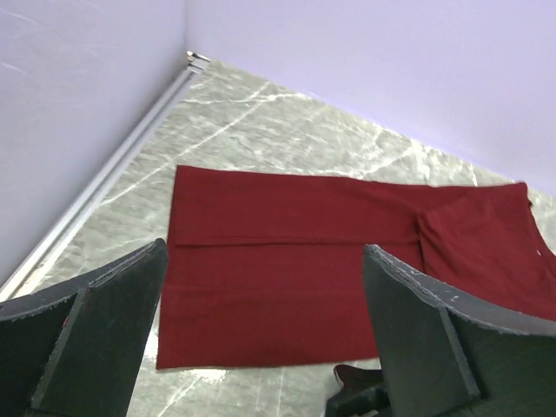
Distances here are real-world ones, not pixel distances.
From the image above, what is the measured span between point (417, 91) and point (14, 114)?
0.567 m

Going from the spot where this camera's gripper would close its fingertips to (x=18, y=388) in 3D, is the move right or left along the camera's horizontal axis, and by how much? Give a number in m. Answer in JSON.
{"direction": "left", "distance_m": 0.045}

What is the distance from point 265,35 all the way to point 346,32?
0.138m

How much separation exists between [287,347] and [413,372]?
0.312 m

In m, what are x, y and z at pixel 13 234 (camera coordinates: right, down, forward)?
(-0.285, 0.025, 0.364)

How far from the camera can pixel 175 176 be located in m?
0.473

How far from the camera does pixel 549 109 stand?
540 millimetres

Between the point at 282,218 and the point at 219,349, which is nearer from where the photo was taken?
the point at 219,349

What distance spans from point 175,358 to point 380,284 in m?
0.299

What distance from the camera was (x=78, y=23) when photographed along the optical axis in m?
0.350

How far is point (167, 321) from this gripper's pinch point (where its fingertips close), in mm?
268

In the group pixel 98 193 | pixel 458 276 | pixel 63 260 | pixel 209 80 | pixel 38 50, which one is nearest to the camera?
pixel 38 50

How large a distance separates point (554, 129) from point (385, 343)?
0.643 metres

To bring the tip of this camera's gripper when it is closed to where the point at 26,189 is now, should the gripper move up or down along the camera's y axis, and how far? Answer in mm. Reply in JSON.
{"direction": "up", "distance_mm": 40}

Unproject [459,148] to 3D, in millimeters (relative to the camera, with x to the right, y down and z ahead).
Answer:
(345, -119, 639)

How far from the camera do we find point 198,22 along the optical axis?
59.9 cm

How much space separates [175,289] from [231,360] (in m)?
0.101

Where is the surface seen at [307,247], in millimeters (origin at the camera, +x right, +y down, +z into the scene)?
(42, 49, 460)

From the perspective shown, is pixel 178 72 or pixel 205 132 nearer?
pixel 205 132

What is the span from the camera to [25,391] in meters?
0.069

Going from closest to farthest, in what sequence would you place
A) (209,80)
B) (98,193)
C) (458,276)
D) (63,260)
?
1. (63,260)
2. (98,193)
3. (458,276)
4. (209,80)

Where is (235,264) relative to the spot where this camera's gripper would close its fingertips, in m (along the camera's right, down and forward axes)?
(-0.045, 0.049, 0.274)

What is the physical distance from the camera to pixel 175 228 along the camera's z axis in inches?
16.93

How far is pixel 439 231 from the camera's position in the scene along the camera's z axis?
1.725 feet

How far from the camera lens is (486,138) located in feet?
1.995

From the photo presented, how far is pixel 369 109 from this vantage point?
0.633m

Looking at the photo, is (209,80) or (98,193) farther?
(209,80)
